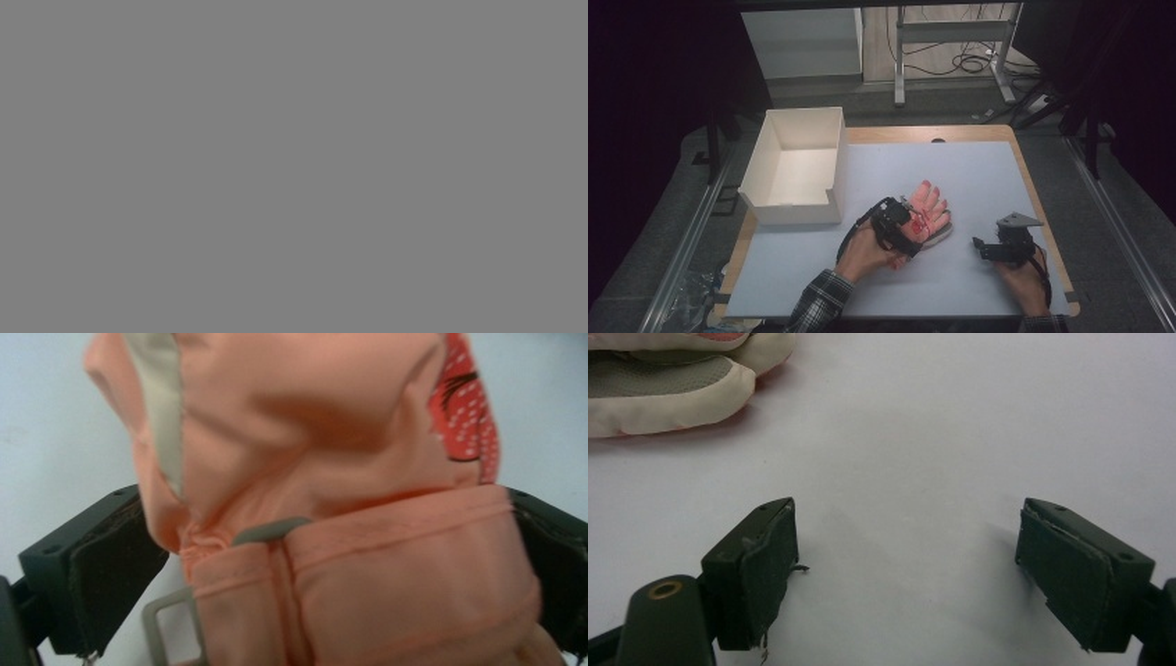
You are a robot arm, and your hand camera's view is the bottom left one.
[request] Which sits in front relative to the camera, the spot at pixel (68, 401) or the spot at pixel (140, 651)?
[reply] the spot at pixel (140, 651)
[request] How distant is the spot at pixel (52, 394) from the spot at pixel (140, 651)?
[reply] 116 mm
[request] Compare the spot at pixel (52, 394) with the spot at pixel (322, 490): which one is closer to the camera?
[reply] the spot at pixel (322, 490)
